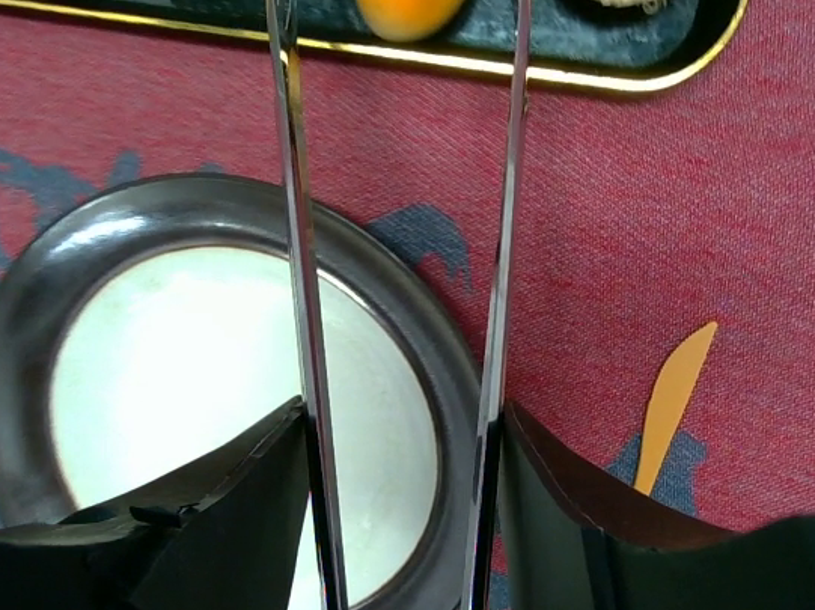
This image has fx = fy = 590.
[request] How far is the orange knife at (x=675, y=402) from me, looking through this camera?
[reply] 23.0 centimeters
[request] The dark-rimmed plate at (x=8, y=323) is on the left or the right of the end effector?
[reply] left
[request] what's the forward distance to the dark-rimmed plate at (x=8, y=323) from the fingertips along the approach axis
[reply] 7.3 centimeters
[request] Can you confirm the orange knife at (x=675, y=402) lies to the right of the end effector? Yes or no?
[reply] yes
